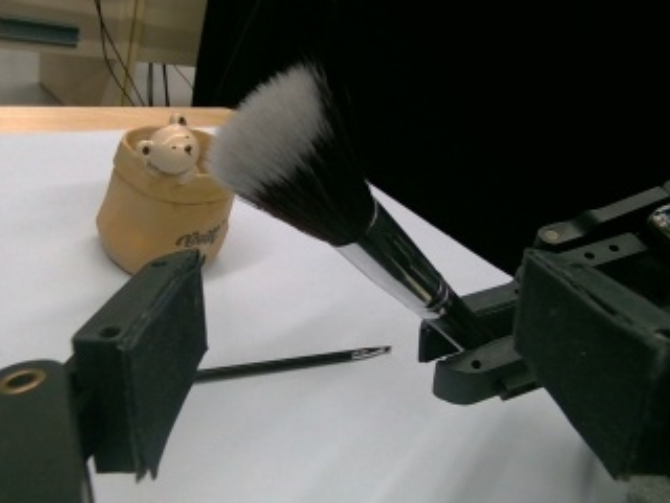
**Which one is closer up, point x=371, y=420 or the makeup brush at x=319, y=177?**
The makeup brush at x=319, y=177

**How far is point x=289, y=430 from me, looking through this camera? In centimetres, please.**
Approximately 23.9 cm

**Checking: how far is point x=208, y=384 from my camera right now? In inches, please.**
Approximately 9.6 in

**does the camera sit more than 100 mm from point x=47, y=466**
No

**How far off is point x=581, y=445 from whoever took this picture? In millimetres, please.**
Approximately 316 mm

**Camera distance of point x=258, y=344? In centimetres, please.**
Approximately 28.0 cm

